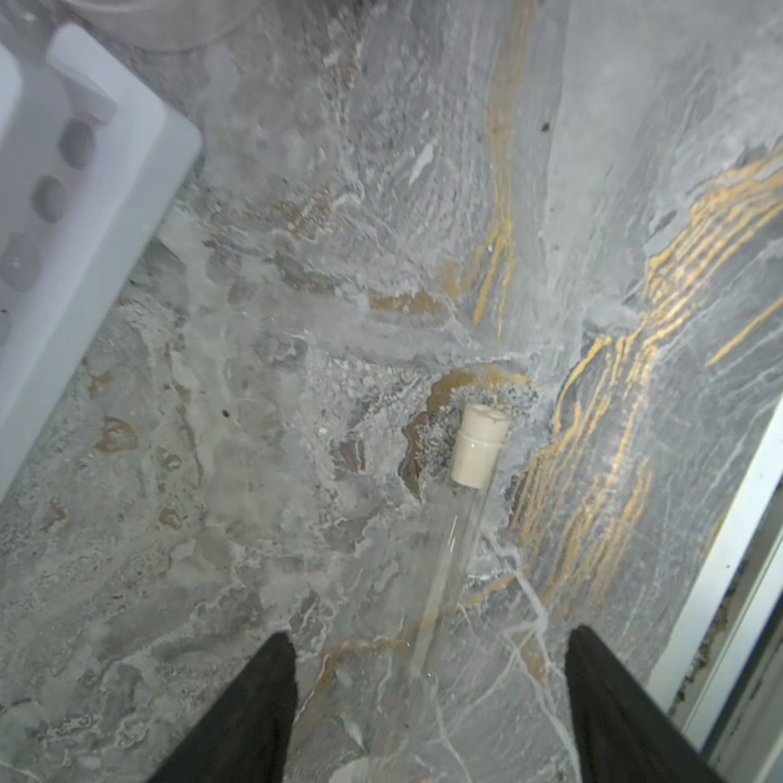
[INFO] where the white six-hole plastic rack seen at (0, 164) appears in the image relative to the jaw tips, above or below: above
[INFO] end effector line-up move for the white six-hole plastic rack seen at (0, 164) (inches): 4 left; 3 up
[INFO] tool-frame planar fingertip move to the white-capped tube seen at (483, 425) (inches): 1 right; 1 up
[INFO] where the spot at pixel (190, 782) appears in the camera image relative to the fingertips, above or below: below
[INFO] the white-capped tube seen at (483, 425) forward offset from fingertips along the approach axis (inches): 2
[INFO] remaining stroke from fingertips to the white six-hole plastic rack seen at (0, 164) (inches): 2
